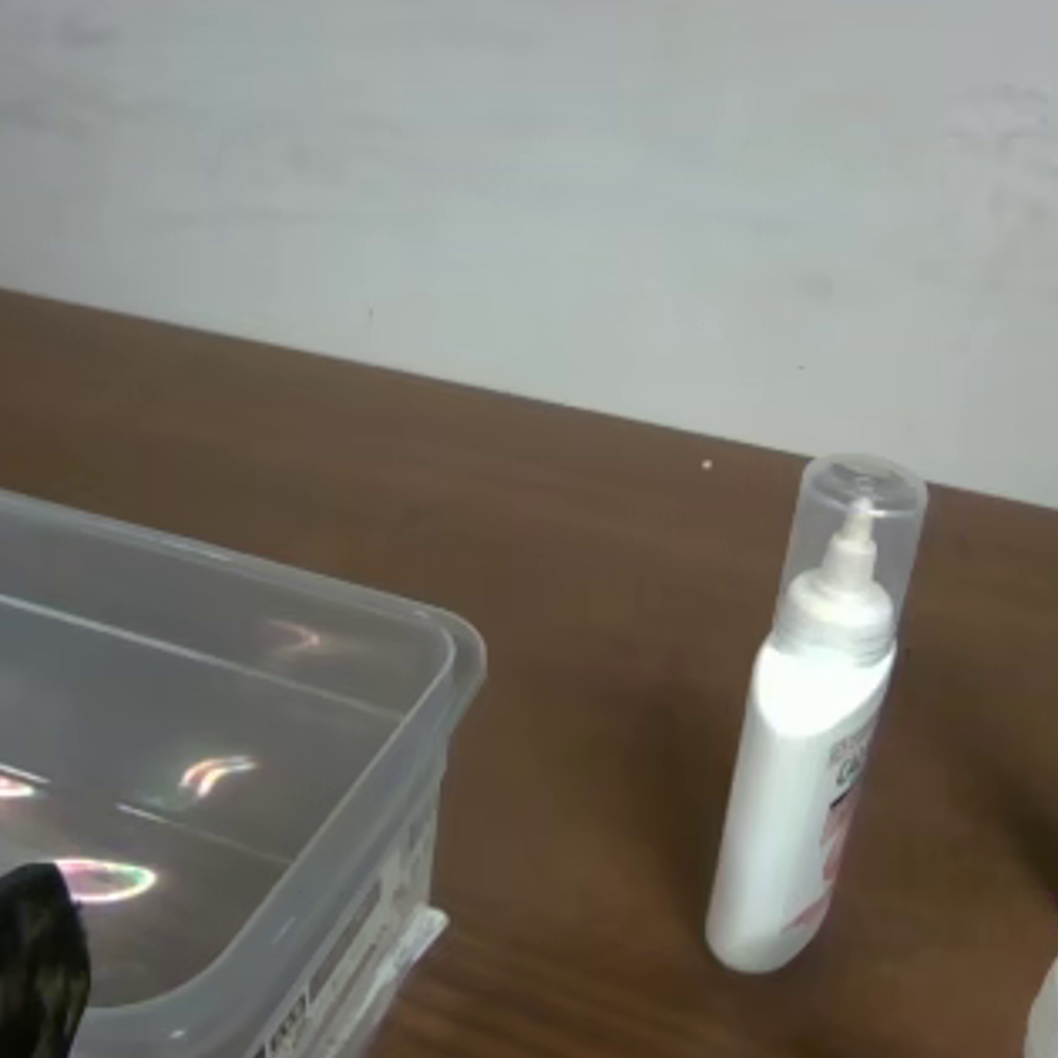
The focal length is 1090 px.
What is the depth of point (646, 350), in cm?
63.3
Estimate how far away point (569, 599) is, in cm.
47.2
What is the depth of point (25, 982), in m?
0.080
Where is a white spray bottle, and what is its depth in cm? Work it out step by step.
Position in the image: (824, 663)
Endpoints: (749, 699), (872, 732)
Span in the image = √((872 − 749)² + (732 − 699)²) = 127 px
Real span ≈ 3.2 cm
Depth = focal length × real span / span in the image = 1090 × 3.2 / 127 = 27.5 cm
